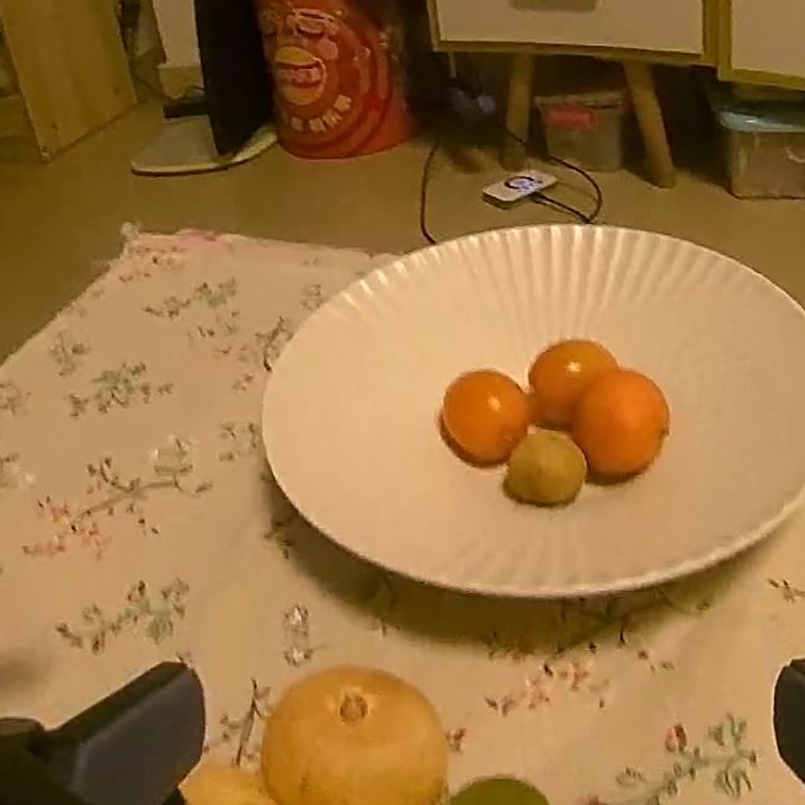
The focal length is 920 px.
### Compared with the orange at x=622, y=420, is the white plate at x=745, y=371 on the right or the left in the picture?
right

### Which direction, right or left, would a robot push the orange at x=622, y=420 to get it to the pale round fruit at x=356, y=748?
left

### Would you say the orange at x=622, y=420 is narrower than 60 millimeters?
yes

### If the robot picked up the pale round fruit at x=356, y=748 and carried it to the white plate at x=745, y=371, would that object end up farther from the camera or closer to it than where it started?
farther

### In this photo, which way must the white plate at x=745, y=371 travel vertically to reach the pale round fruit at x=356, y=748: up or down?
down

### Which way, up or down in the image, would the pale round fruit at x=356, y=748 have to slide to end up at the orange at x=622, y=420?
up

